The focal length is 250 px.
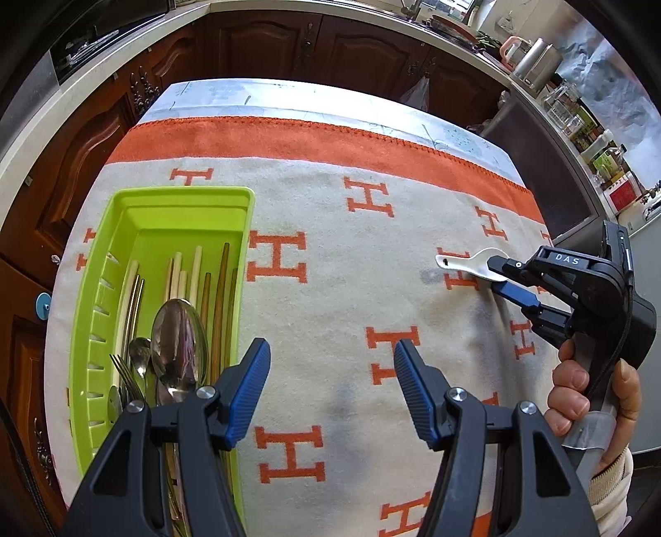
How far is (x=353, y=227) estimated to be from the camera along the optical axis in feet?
0.729

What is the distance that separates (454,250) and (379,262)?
0.094m

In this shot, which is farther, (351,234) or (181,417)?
(351,234)

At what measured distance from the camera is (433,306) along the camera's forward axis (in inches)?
8.36

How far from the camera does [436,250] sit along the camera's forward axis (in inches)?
9.30

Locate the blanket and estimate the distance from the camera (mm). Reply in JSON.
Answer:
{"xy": [331, 256], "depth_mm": 207}

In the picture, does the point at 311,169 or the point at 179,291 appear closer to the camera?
the point at 179,291

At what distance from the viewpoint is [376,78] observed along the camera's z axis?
2.182 ft

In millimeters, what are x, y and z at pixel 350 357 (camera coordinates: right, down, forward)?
(16, 57, 181)

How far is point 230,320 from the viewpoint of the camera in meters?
0.164

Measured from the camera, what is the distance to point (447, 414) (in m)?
0.070

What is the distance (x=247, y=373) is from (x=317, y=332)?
94 millimetres

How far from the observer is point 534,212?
331mm

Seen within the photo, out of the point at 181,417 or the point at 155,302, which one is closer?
the point at 181,417

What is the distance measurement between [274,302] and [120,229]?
5.56 inches

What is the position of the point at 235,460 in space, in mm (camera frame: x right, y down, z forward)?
(-61, 118, 127)

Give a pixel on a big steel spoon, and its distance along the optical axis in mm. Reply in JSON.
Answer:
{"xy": [180, 339], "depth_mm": 127}

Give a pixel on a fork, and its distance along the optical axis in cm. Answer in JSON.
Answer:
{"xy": [124, 372], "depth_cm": 12.7}

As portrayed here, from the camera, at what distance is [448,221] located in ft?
0.840

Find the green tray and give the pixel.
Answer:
(244, 215)

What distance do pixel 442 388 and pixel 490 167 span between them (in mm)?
427
